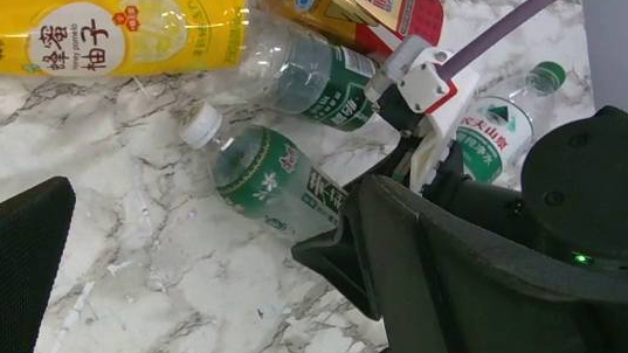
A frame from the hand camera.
(1) For the yellow bottle at pixel (153, 20) to stay on its side of the gripper but get farther away, must it move right or left in the camera's view?
Solution: left
(2) With the camera held level facing north, which way from centre lies the yellow bottle at pixel (153, 20), east or west?
Solution: west
